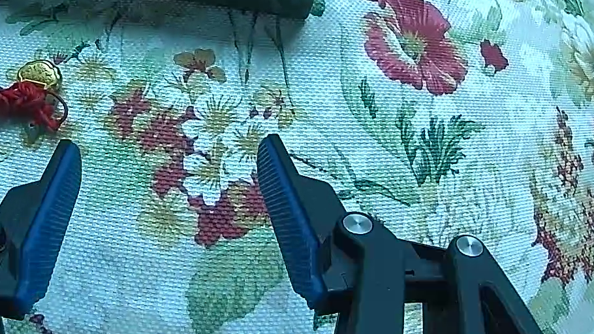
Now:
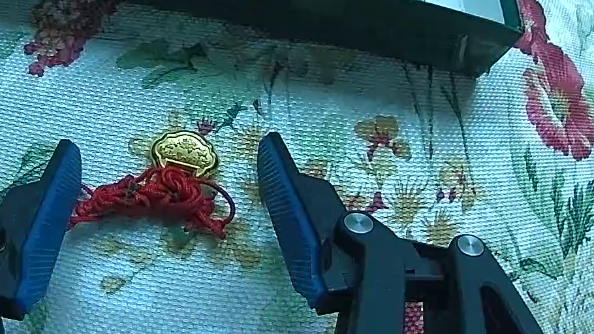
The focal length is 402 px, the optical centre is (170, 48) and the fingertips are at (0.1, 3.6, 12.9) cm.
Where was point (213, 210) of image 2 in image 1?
[52, 112]
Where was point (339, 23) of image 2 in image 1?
out of view
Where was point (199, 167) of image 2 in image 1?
[45, 83]
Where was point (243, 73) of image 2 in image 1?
[92, 21]
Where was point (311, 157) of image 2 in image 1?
[133, 78]
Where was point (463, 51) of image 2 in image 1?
out of view
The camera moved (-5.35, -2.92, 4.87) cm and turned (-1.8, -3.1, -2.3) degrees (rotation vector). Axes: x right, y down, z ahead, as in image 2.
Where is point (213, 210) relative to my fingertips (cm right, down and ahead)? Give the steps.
In image 1: (52, 112)
Lens distortion: small
With the camera's turn undone = (52, 112) rotated by (1.8, 3.1, 2.3) degrees = (74, 94)
Disparity in x = 74 - 213 = -139 px
Pixels from centre = 74 - 170 = -96 px
Depth = (focal length · move right - pixels from centre · move ahead) / disparity = (402 · (-5.35) - (-96) · 4.87) / (-139) = (-2150.7 - (-467.52)) / (-139) = -1683.18 / (-139) = 12.1 cm
Right of the camera ≈ 1.4 cm
Down from the camera ≈ 5.2 cm
From the fingertips = (right, down, depth) - fingertips = (1.4, 5.2, 12.1) - (0.1, 3.6, 12.9) = (1.3, 1.6, -0.8) cm
Between the fingers? maybe
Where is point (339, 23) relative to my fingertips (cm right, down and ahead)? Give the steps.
In image 1: out of view, so can't triangulate
Estimated depth ≈ 13.4 cm
Right of the camera ≈ 6.0 cm
Down from the camera ≈ -0.9 cm
From the fingertips = (right, down, depth) - fingertips = (6.0, -0.9, 13.4) - (0.1, 3.6, 12.9) = (5.9, -4.5, 0.5) cm
Between the fingers? no
